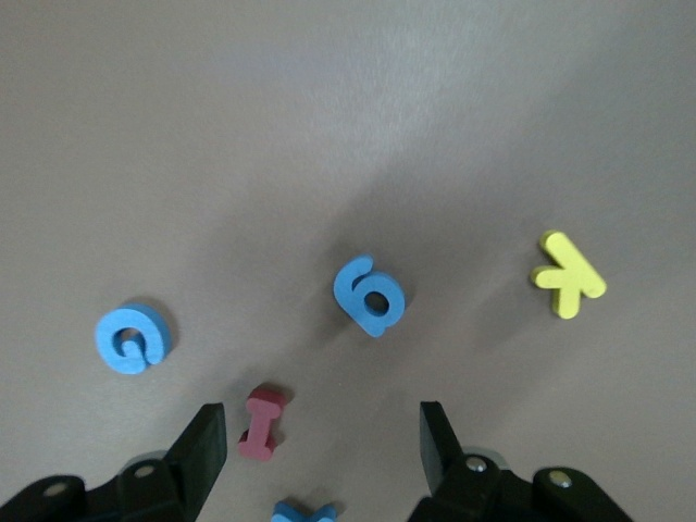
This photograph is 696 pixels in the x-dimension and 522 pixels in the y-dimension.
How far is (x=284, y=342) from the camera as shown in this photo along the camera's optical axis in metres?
0.193

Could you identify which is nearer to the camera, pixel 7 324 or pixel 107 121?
pixel 107 121

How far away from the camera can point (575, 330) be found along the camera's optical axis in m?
0.182

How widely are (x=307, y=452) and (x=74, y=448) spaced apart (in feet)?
0.392

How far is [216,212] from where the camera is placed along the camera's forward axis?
0.183 metres

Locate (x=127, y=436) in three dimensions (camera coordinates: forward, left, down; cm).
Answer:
(20.8, 11.1, 8.7)

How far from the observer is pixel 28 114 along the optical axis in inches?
7.02

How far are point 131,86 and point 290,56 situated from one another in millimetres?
68

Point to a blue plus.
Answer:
(299,511)

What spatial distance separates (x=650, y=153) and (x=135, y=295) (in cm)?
22.8

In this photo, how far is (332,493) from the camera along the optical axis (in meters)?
0.208

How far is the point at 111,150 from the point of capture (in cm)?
18.0

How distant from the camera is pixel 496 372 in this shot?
0.189m

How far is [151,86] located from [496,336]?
0.181m

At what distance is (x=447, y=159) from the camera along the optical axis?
0.172 meters

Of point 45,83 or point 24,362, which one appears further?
point 24,362

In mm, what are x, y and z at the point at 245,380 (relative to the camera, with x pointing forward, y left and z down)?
(198, 50, 55)
